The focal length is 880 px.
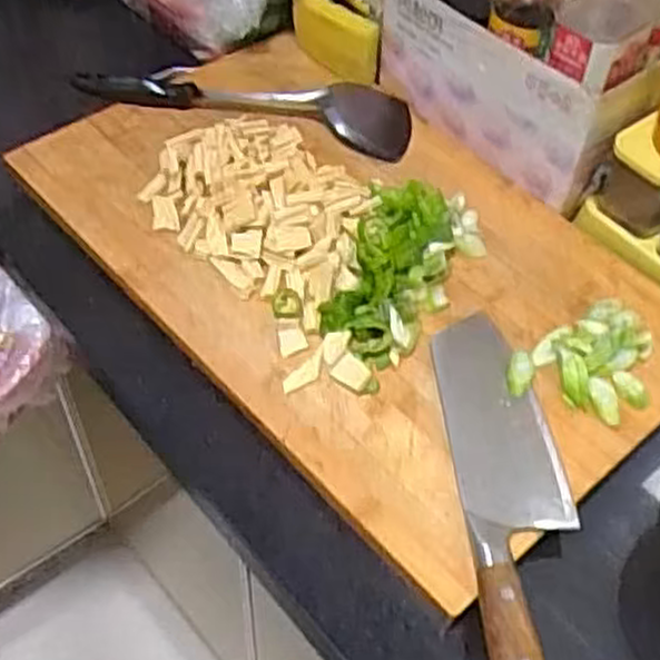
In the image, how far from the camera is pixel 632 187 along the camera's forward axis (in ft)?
2.432

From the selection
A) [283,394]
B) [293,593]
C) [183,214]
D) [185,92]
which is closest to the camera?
[293,593]

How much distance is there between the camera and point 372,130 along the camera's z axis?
810mm

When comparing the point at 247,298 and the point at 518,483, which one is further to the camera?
the point at 247,298

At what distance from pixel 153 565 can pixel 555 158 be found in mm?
838

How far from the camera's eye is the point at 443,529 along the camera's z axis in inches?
22.96

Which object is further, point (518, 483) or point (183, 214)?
point (183, 214)

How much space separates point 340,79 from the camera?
84.2 cm

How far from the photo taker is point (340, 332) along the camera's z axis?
0.670 metres

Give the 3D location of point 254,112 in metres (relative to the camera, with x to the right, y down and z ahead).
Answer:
(-0.069, -0.200, 0.815)

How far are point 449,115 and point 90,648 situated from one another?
89.5 centimetres

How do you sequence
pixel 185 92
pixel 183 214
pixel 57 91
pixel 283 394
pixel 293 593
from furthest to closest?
pixel 57 91 > pixel 185 92 > pixel 183 214 > pixel 283 394 > pixel 293 593

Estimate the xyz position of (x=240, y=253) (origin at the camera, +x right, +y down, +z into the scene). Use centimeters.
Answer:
(-7.1, -6.2, 71.1)

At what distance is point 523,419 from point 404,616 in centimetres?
16.9

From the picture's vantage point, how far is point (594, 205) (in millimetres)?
756

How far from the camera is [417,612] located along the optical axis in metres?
0.566

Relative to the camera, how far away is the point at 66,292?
71.8 cm

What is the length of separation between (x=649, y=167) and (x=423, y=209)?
0.185 meters

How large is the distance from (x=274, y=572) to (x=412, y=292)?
0.240 m

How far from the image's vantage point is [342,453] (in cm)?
61.8

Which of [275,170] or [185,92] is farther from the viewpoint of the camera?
[185,92]

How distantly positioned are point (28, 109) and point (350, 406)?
2.052 ft

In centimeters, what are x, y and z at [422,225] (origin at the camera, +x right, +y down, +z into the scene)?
(7.6, -8.5, 71.8)
